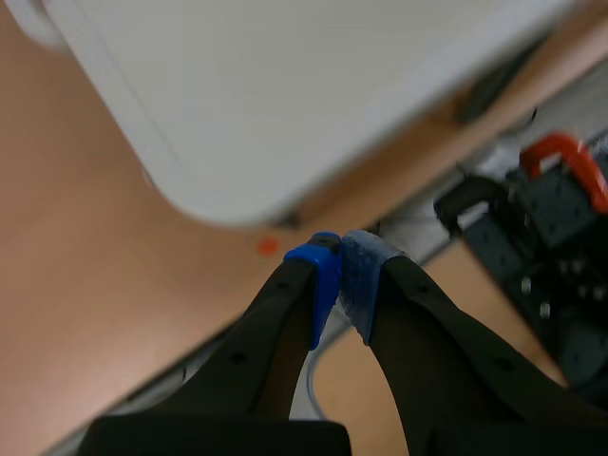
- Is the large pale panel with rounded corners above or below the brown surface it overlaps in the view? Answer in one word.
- Above
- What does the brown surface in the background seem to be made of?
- Wood or wood-like board
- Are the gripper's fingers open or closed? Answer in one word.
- Closed
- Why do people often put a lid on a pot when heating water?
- A lid keeps heat in, so the water boils sooner.
- Ranking the spot near [551, 229] and point [222, 238] by distance from the camera, which comes out farther?
- Point [222, 238].
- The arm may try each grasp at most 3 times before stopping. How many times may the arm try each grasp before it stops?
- The arm may try each grasp at most 3 times.
- How far does the camera sit from point [475, 277]? Report lengths in centimetres. Round it. Say it as you would aloud.
- Forty-one centimetres.
- I'd like to know the distance between the spot near [551, 229] and point [49, 256]. Report lengths in centimetres. Round it. Say it as you would aloud.
- Sixty-one centimetres.
